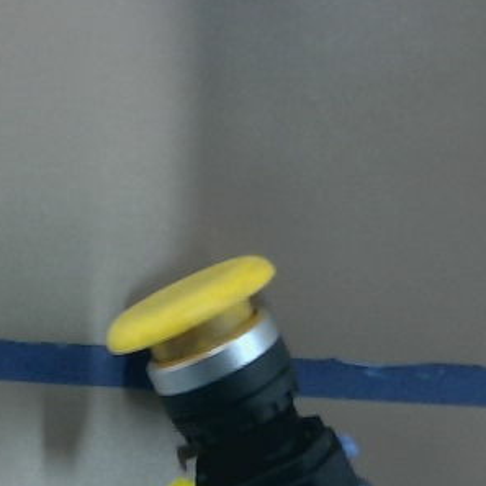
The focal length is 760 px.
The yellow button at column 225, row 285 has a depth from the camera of 15.5 centimetres.
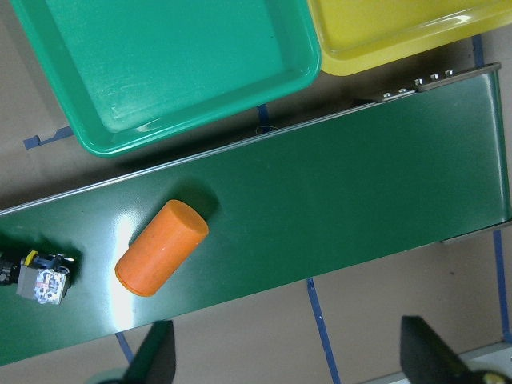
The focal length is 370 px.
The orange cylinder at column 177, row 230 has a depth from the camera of 32.0 centimetres.
